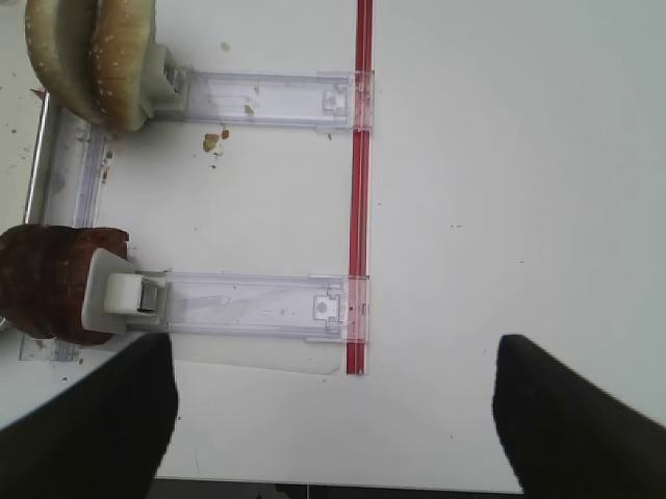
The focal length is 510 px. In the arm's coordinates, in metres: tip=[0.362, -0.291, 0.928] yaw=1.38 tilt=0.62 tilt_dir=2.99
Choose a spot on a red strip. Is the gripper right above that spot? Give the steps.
Red strip: pixel (364, 20)
Where the gripper would land: (341, 365)
Offset right in the image ≈ 0.015 m
Offset up in the image ≈ 0.223 m
Image right, in the arm's axes = (cos(yaw), sin(yaw)) = (cos(1.38), sin(1.38)) = (0.190, 0.982)
Image up, in the arm's axes = (-sin(yaw), cos(yaw)) = (-0.982, 0.190)
Move = offset right × image right + offset up × image up = 0.015 × (0.190, 0.982) + 0.223 × (-0.982, 0.190) = (-0.216, 0.057) m
New position = tip + move = (0.362, -0.291) + (-0.216, 0.057) = (0.146, -0.234) m
Length of the move = √((-0.216)² + 0.057²) = 0.223 m
Lined up (within 0.02 m)? 0.223 ≥ 0.02, so no
